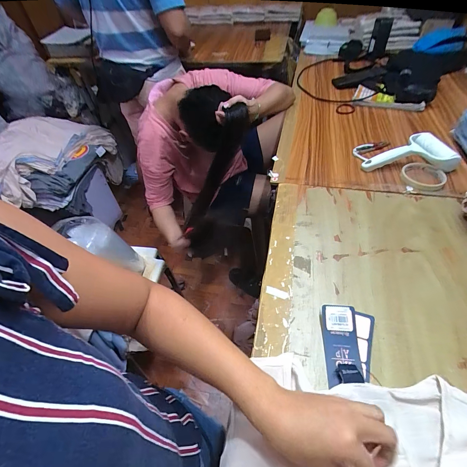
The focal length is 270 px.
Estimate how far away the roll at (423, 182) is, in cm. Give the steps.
Edge pixels: (400, 171), (446, 181)
Actual size ~ 10.3 cm
Size in pixels = sqrt((446 - 400)**2 + (181 - 171)**2) = 47 px
Depth = focal length * actual size / size in pixels = 270 * 10.3 / 47 = 59.2 cm
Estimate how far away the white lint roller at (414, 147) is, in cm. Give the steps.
Edge pixels: (362, 162), (460, 163)
Actual size ~ 22.8 cm
Size in pixels = sqrt((460 - 362)**2 + (163 - 162)**2) = 98 px
Depth = focal length * actual size / size in pixels = 270 * 22.8 / 98 = 62.8 cm
